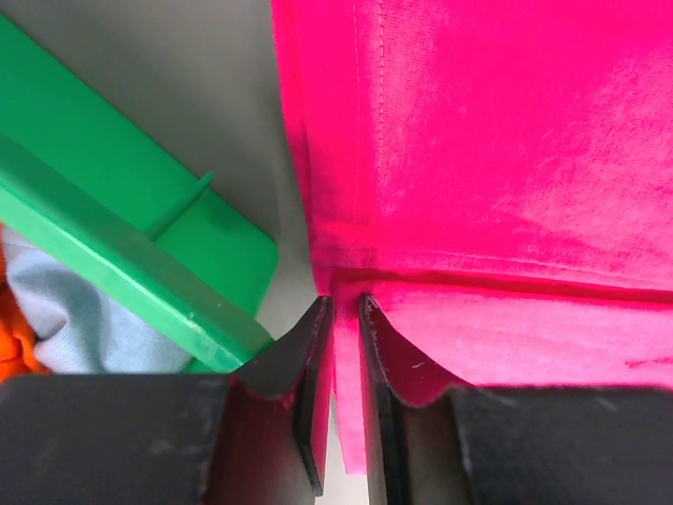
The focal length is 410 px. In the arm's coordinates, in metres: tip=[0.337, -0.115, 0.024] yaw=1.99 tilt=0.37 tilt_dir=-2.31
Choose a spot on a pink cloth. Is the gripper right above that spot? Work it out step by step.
Pink cloth: at (482, 144)
Going straight down, the gripper lands at: (347, 295)
Gap right in the image ≈ 0.040 m
Gap up in the image ≈ 0.059 m
Image right, in the arm's axes = (cos(yaw), sin(yaw)) = (cos(1.99), sin(1.99)) = (-0.407, 0.913)
Image up, in the arm's axes = (-sin(yaw), cos(yaw)) = (-0.913, -0.407)
Move = gap right · image right + gap up · image up = 0.040 · (-0.407, 0.913) + 0.059 · (-0.913, -0.407) = (-0.070, 0.013) m
New position = tip + move = (0.337, -0.115) + (-0.070, 0.013) = (0.267, -0.102) m
Length of the move = √((-0.070)² + 0.013²) = 0.071 m
Lined up (within 0.02 m)? 0.071 ≥ 0.02, so no
